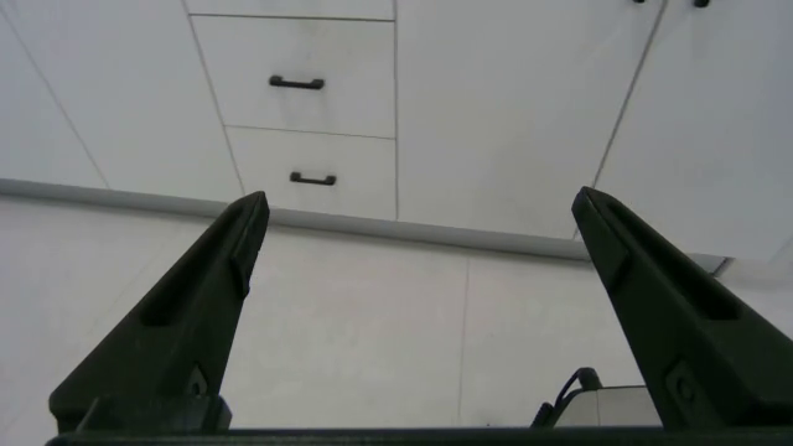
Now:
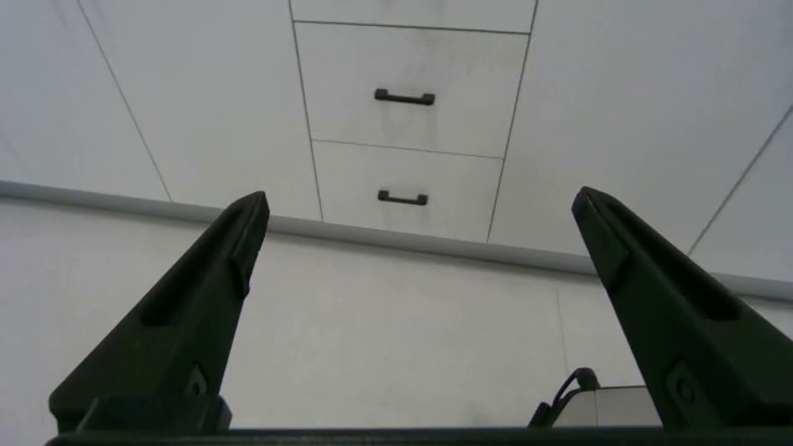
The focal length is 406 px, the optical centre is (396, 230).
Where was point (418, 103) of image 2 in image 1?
[309, 88]
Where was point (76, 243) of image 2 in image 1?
[21, 229]
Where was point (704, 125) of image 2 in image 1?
[565, 103]
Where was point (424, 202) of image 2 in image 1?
[332, 182]
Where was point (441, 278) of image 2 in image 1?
[359, 256]
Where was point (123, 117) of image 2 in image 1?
[53, 107]
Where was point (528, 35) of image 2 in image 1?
[393, 22]
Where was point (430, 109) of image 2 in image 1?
[321, 94]
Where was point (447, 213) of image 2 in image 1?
[356, 193]
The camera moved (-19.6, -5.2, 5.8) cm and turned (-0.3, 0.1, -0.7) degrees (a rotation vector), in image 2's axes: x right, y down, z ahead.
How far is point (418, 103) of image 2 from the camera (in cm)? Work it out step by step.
Match in image 1: (309, 88)
Lens distortion: small
Corrected for the turn = (309, 88) rotated by (0.3, -0.1, 0.7) degrees = (310, 84)
Disparity in x = 310 - 418 = -108 px
Pixels from centre = 310 - 396 = -86 px
Depth = (focal length · move right - pixels from centre · move ahead) / disparity = (406 · (-19.6) - (-86) · 5.8) / (-108) = (-7957.6 - (-498.8)) / (-108) = -7458.8 / (-108) = 69.1 cm
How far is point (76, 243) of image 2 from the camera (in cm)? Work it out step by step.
Match in image 1: (21, 229)
Lens distortion: small
Corrected for the turn = (21, 229) rotated by (0.3, -0.1, 0.7) degrees = (20, 222)
Disparity in x = 20 - 76 = -56 px
Pixels from centre = 20 - 396 = -376 px
Depth = (focal length · move right - pixels from centre · move ahead) / disparity = (406 · (-19.6) - (-376) · 5.8) / (-56) = (-7957.6 - (-2180.8)) / (-56) = -5776.8 / (-56) = 103.2 cm
